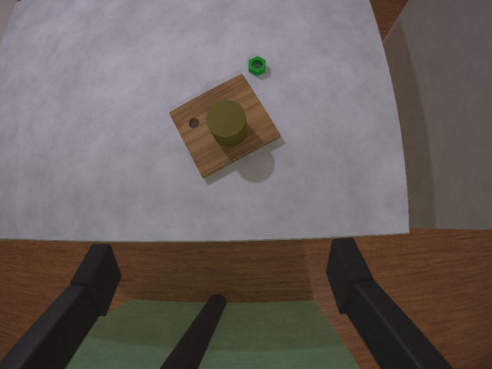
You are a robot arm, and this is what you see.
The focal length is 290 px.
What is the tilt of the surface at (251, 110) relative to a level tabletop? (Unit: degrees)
0
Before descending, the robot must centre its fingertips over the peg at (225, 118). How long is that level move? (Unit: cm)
15
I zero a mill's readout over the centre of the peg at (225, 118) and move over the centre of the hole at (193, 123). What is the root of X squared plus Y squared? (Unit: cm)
5
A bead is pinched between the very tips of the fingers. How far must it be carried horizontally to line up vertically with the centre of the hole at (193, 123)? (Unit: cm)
18
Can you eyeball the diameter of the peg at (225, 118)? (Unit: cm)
5
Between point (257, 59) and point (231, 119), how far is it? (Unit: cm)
13
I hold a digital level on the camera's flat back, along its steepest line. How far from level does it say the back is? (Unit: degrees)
8
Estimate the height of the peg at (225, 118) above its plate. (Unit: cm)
5
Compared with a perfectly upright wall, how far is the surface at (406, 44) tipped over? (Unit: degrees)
0
